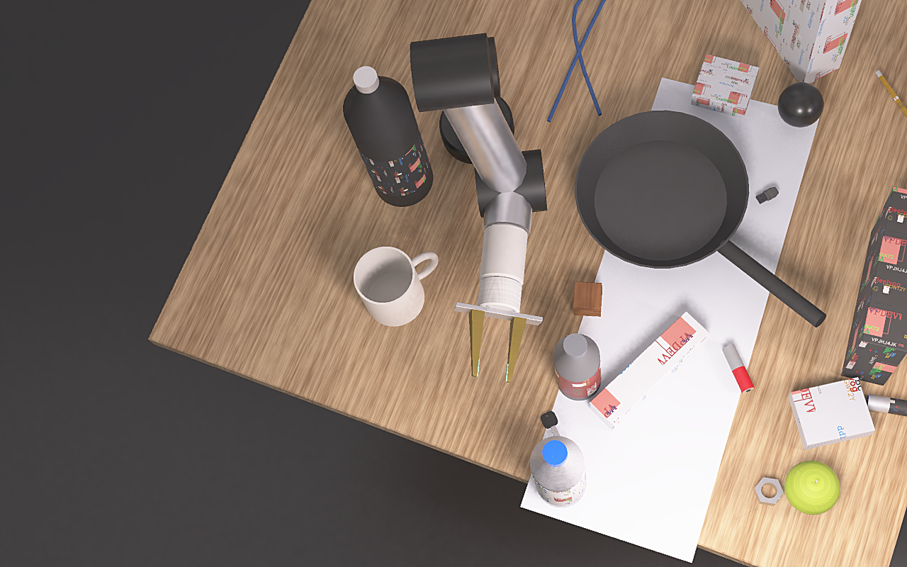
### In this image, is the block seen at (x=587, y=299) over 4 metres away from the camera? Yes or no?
No

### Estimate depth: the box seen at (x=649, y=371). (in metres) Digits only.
1.73

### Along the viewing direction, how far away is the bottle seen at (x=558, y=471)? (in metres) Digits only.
1.58

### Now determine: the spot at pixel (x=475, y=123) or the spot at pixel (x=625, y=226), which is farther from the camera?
spot at pixel (x=625, y=226)

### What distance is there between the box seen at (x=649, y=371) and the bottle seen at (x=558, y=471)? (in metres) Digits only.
0.23

